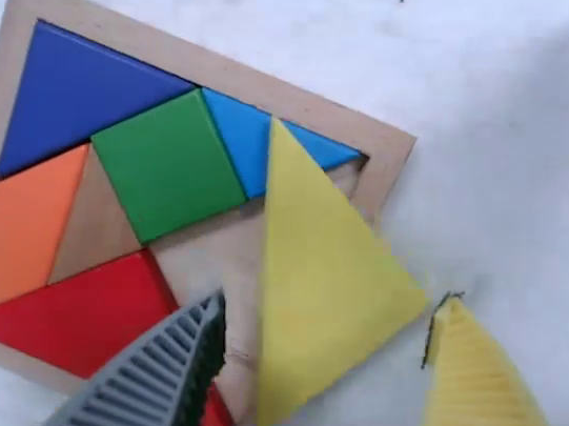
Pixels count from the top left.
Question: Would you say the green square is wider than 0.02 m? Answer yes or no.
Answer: yes

